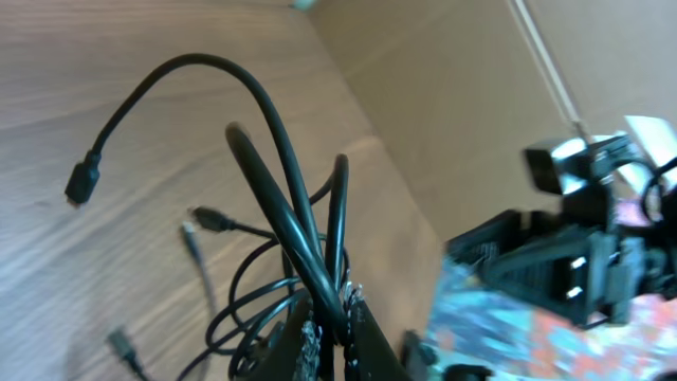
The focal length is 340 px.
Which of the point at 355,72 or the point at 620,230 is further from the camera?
the point at 355,72

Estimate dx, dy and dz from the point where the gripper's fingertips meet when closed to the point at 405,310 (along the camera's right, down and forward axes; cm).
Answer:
(14.1, 22.0, 63.4)

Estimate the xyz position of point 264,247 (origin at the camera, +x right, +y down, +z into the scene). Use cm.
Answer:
(-10.7, 8.1, 49.5)

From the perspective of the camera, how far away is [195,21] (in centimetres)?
57.0

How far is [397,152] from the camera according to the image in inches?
38.82

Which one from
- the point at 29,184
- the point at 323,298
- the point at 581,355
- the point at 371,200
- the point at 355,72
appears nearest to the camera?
the point at 323,298

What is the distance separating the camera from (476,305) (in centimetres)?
111.5

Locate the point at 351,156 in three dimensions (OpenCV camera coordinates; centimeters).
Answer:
(2.8, -8.2, 81.2)

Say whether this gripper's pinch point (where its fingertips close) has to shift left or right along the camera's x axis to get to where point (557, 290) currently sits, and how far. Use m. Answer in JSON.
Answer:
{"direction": "right", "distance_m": 0.155}

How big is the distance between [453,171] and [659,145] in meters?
0.44

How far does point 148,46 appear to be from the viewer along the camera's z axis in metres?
0.47

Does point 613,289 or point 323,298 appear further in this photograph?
point 613,289

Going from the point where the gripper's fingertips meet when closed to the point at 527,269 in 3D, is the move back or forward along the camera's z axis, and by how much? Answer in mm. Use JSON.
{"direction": "forward", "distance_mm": 147}

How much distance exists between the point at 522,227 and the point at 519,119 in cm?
62.7

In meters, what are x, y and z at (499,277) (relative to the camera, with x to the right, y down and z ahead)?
(0.113, 0.061, 0.241)

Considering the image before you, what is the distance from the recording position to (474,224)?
97.8 cm

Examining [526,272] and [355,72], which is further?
[355,72]

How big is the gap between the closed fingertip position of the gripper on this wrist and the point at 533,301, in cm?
20.6

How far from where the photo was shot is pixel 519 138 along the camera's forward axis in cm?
84.7

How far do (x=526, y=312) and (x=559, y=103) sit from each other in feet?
2.11

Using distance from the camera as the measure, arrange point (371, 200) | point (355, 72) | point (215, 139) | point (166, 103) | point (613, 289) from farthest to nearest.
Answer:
point (355, 72) → point (371, 200) → point (215, 139) → point (166, 103) → point (613, 289)

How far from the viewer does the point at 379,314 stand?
65.2cm

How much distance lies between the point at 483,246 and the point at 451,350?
1088mm

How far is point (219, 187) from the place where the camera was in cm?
47.6

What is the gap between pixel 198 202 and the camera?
439 mm

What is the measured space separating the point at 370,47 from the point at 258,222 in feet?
2.01

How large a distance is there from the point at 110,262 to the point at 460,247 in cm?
33.3
